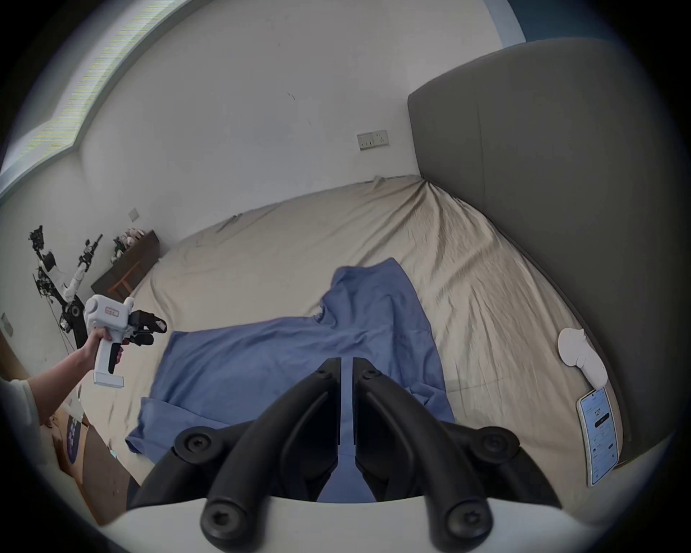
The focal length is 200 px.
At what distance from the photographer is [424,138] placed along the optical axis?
83.5 centimetres

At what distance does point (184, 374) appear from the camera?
1.123 ft

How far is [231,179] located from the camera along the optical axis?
1.161m

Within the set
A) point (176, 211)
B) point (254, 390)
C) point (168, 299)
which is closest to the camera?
point (254, 390)

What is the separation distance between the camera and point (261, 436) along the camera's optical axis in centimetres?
4.7

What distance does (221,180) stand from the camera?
1.158 meters

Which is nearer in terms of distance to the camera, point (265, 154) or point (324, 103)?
point (324, 103)

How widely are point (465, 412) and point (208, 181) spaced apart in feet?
5.618

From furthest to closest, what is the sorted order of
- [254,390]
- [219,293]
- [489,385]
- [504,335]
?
[219,293], [254,390], [504,335], [489,385]

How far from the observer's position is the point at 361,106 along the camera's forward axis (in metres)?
0.910

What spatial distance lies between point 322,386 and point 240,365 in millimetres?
354

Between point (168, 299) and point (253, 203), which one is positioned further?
point (253, 203)

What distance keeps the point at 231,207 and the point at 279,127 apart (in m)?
0.662

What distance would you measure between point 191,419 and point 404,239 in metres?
0.671

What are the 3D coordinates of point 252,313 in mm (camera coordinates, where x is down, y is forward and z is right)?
(89, 461, -226)

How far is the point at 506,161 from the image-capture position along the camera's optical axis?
0.337 metres

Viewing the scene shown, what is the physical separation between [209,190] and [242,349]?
1.366 metres

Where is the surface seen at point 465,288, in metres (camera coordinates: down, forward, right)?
(0.024, 0.365, 0.241)

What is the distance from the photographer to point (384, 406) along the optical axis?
66 millimetres

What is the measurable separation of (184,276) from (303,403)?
102.0 cm

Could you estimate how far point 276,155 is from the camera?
3.580ft

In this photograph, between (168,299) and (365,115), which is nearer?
(168,299)

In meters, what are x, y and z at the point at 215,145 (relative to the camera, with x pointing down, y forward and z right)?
(-0.873, 0.999, -0.869)
